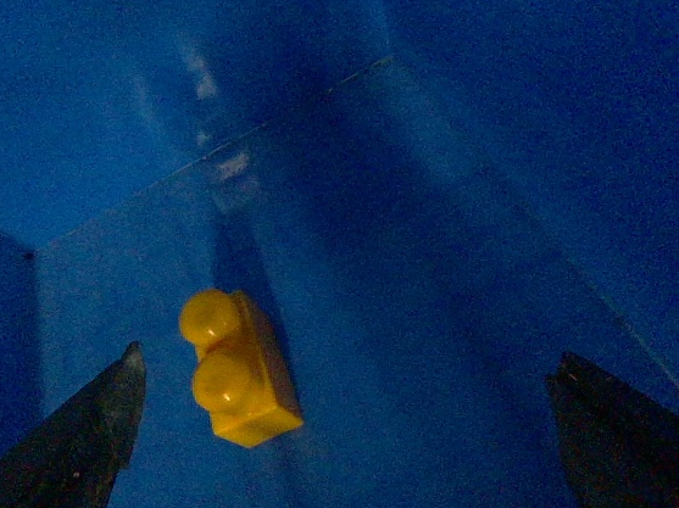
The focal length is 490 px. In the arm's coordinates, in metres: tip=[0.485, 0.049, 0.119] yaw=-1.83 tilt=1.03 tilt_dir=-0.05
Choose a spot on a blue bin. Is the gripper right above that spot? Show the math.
Blue bin: at (447, 331)
Going straight down, the gripper lands at: (432, 450)
Offset right in the picture ≈ 0.015 m
Offset up in the picture ≈ 0.057 m
Picture right, in the arm's axes = (cos(yaw), sin(yaw)) = (cos(-1.83), sin(-1.83)) = (-0.256, -0.967)
Picture up, in the arm's axes = (-sin(yaw), cos(yaw)) = (0.967, -0.256)
Move = offset right · picture right + offset up · picture up = 0.015 · (-0.256, -0.967) + 0.057 · (0.967, -0.256) = (0.051, -0.029) m
Target = tip + move = (0.485, 0.049) + (0.051, -0.029) = (0.536, 0.020) m
Length of the move = √(0.051² + (-0.029)²) = 0.059 m
Lined up (within 0.02 m)? 0.059 ≥ 0.02, so no
